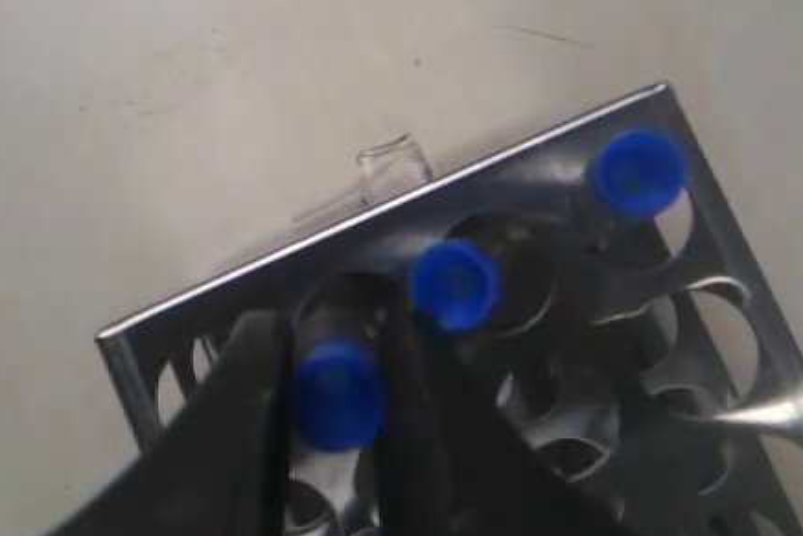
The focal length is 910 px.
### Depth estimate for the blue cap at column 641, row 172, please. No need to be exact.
13 cm

